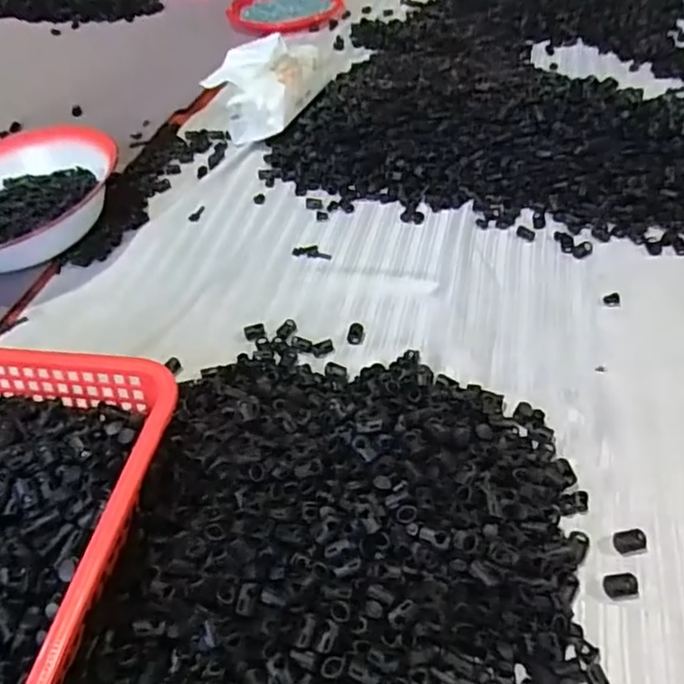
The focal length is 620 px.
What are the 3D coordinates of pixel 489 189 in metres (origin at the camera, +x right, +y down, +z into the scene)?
(0.167, -0.173, 0.699)

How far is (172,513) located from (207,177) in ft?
1.596

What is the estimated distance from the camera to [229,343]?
23.16 inches

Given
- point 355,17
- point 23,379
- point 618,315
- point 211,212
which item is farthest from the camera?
point 355,17

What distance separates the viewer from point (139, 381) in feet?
1.584

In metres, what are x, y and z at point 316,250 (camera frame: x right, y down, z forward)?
(-0.028, -0.101, 0.677)

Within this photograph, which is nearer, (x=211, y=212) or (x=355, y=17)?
(x=211, y=212)

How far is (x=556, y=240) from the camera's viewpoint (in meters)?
0.648

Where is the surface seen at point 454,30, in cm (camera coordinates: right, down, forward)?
(18.2, -50.6, 99.9)

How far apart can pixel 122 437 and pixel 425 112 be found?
52.5 cm

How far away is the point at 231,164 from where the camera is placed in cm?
79.9

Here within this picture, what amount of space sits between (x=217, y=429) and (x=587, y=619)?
282 millimetres

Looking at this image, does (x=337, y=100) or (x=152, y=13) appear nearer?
(x=337, y=100)

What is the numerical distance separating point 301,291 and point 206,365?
12.9 cm

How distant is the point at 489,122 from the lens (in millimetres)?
726

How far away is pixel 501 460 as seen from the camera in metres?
0.447

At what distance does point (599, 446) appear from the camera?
1.567ft

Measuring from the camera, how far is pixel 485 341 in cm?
56.0

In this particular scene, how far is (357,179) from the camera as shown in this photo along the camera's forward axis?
74.3 cm

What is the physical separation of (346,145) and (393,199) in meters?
0.099

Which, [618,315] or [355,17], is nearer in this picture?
[618,315]

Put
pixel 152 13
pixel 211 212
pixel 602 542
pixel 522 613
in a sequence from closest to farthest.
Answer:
pixel 522 613
pixel 602 542
pixel 211 212
pixel 152 13

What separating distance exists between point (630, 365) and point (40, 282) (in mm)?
601
